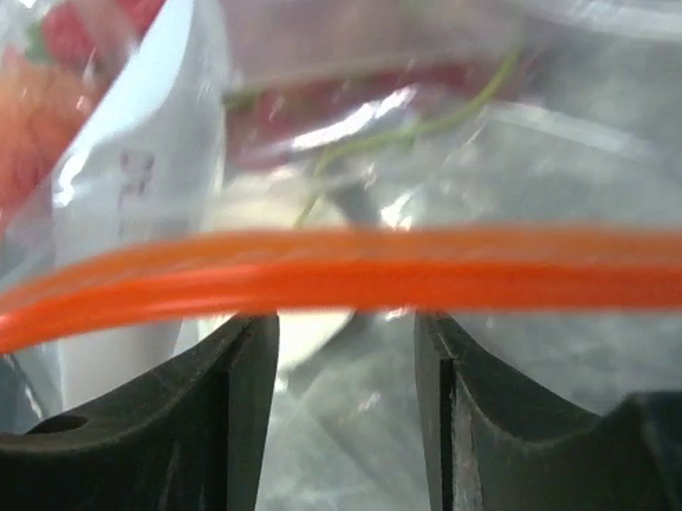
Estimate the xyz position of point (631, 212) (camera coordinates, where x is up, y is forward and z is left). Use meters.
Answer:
(0.011, 0.144, -0.072)

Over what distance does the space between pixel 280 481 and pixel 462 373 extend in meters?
0.15

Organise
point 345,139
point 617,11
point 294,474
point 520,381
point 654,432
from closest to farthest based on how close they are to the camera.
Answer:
point 654,432 → point 520,381 → point 617,11 → point 345,139 → point 294,474

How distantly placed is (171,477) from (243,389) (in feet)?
0.12

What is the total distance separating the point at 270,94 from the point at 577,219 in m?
0.09

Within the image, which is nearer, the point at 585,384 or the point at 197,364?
the point at 197,364

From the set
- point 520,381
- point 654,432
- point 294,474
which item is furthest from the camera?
point 294,474

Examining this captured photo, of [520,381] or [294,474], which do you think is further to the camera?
[294,474]

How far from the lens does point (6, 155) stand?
19.1 centimetres

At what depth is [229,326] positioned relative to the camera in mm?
122

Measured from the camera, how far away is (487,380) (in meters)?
0.09

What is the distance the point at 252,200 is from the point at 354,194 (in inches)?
1.19

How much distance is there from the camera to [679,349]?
142 mm

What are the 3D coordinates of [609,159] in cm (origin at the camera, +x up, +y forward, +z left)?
(2.4, 14.6, -6.7)

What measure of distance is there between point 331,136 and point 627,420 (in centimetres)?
14.7

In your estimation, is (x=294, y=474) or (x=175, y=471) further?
(x=294, y=474)

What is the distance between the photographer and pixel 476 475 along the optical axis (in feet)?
0.20

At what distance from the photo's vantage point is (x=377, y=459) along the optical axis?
0.640 feet

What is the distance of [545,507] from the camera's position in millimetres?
49

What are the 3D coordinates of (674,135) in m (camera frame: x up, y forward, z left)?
(0.028, 0.137, -0.079)

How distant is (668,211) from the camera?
140 millimetres

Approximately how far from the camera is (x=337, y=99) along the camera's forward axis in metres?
0.17

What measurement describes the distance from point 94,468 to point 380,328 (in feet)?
0.46
